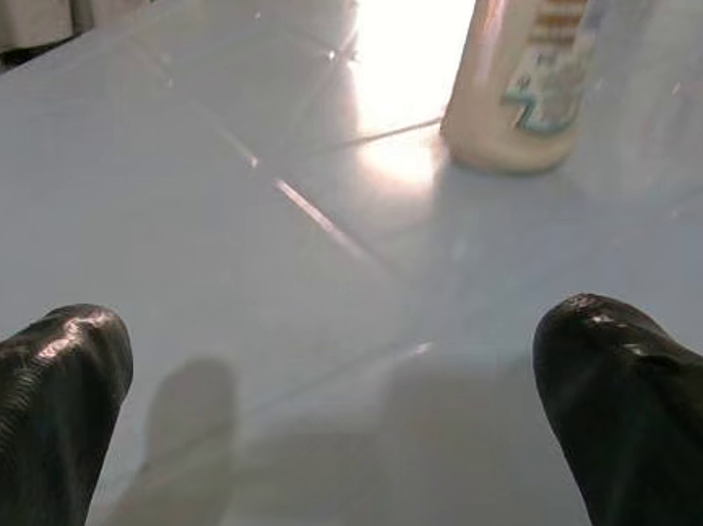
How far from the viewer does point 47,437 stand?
2.70 inches

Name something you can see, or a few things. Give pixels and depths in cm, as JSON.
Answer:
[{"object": "cream bottle", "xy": [533, 44], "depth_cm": 22.9}]

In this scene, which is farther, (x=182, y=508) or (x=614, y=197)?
(x=614, y=197)

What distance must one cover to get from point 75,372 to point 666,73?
0.423 metres

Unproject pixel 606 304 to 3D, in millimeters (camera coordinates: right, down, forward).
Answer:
(35, 6, 95)

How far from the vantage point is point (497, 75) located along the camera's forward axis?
0.235 meters

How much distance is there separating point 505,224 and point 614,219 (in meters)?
0.041

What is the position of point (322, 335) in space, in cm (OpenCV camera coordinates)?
(-0.8, 1.9, 16.9)

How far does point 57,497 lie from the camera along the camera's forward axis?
0.071m

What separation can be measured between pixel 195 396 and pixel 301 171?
128 mm

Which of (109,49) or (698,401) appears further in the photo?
(109,49)

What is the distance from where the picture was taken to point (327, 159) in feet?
0.870

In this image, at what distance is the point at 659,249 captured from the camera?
0.223 m

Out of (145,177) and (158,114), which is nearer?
(145,177)

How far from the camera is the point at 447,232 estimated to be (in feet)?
0.724

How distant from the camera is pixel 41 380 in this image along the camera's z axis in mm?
70

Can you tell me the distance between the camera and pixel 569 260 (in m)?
0.212

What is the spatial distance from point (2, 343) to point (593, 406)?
2.95 inches
